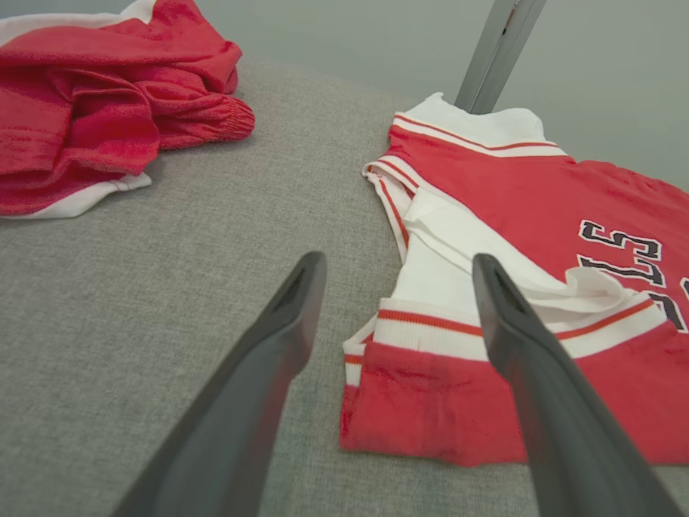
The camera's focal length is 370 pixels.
Operator: How far off is the spot at pixel <656, 375> from whoever took this picture? Answer in a sentence.
Robot: The camera sees the spot at pixel <656, 375> at a depth of 169mm.
Operator: Tell me whether the spot at pixel <635, 227> is closer to the camera than the spot at pixel <461, 499>. Write 1 for yes and 0 for no.
Robot: 0
Operator: Find the difference in distance from the camera, the spot at pixel <210, 84> versus the spot at pixel <310, 429>. Answer in a sentence.
Robot: Along the viewing axis, the spot at pixel <210, 84> lies beyond the spot at pixel <310, 429> by 101mm.
Operator: Can you tell how far the spot at pixel <302, 450> is from the camera? Answer in a sentence.
Robot: The distance between the camera and the spot at pixel <302, 450> comes out to 136mm.
Operator: Distance from the spot at pixel <78, 416> to the spot at pixel <461, 499>? Answer in a sentence.
Robot: The actual distance between the spot at pixel <461, 499> and the spot at pixel <78, 416> is close to 137mm.
Operator: how far apart the spot at pixel <635, 227> and the spot at pixel <302, 450>
Answer in a sentence.
Robot: The segment joining the spot at pixel <635, 227> and the spot at pixel <302, 450> has a length of 277mm.
